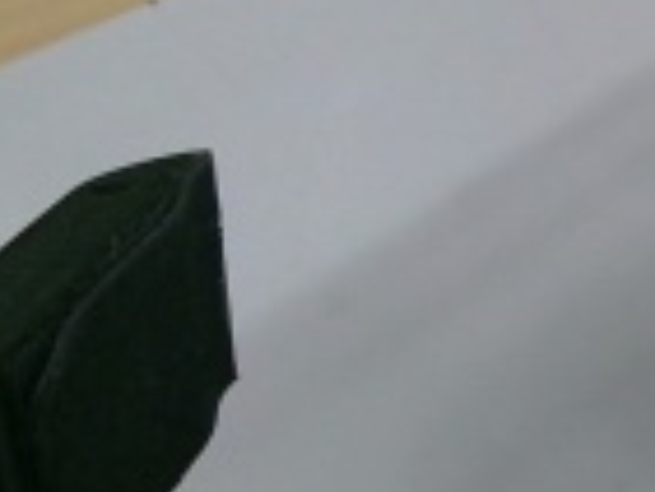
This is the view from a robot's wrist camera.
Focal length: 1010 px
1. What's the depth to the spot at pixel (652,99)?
Depth: 0.346 meters.
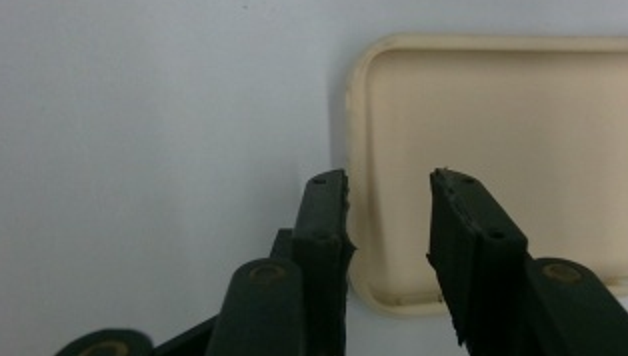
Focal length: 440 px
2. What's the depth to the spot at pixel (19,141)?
Depth: 0.121 meters.
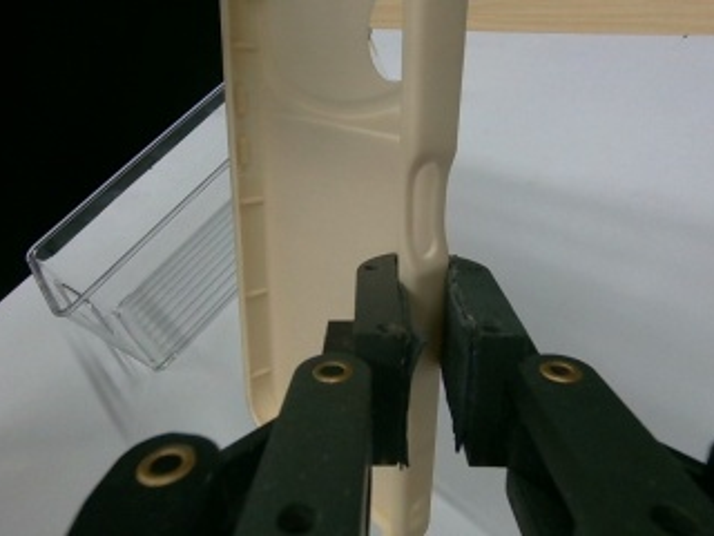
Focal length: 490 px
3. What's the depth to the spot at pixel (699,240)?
Depth: 0.211 meters.
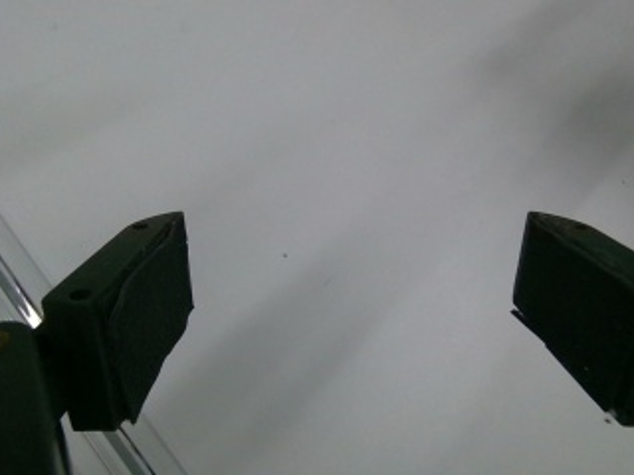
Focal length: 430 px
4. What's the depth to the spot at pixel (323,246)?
Depth: 0.203 meters.
